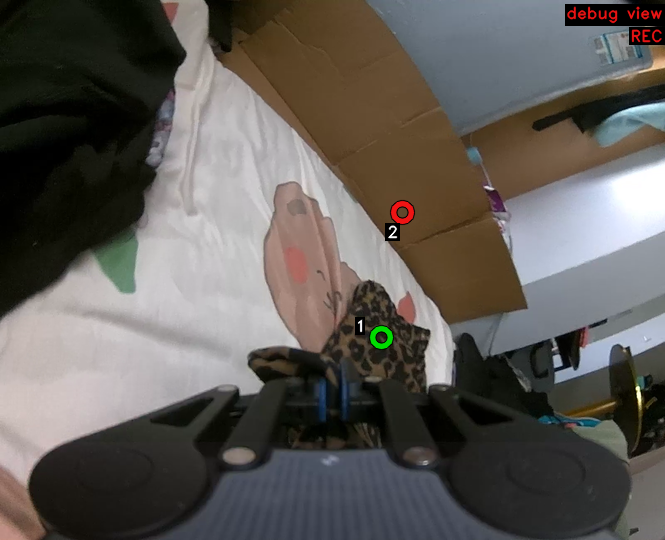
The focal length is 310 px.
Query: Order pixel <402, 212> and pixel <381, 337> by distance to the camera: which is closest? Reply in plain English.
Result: Checking pixel <402, 212> against pixel <381, 337>, the one with less depth is pixel <381, 337>.
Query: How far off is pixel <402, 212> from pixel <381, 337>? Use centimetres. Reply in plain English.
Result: The actual distance between pixel <381, 337> and pixel <402, 212> is close to 26.7cm.
